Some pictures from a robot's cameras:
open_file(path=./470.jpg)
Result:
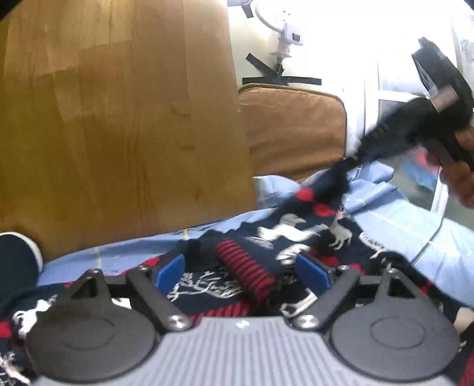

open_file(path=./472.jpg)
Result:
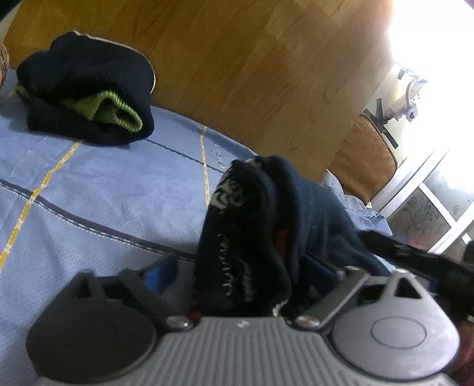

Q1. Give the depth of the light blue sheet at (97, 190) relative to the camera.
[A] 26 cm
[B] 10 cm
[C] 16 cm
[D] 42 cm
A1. C

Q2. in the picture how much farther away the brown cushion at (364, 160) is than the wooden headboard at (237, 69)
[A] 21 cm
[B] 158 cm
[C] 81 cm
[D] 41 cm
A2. A

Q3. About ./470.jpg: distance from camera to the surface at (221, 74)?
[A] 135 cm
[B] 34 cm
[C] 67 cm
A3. B

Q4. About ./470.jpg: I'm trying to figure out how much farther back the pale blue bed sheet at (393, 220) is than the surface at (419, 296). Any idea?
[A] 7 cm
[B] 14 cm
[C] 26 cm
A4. C

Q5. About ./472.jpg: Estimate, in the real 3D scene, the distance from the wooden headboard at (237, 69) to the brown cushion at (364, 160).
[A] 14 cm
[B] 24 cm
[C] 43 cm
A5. C

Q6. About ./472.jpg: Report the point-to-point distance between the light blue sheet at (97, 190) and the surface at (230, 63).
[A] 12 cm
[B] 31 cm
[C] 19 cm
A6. B

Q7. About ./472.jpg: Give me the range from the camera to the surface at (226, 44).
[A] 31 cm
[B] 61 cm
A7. A

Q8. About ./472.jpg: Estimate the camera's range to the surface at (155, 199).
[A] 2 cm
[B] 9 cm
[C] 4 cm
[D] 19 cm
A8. D

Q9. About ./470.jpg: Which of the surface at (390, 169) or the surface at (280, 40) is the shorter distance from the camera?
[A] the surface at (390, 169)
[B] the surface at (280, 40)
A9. B

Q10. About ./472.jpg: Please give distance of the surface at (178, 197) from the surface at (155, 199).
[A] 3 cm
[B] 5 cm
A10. A

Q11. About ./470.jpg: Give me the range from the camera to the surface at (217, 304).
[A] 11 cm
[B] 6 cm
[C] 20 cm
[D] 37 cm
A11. C

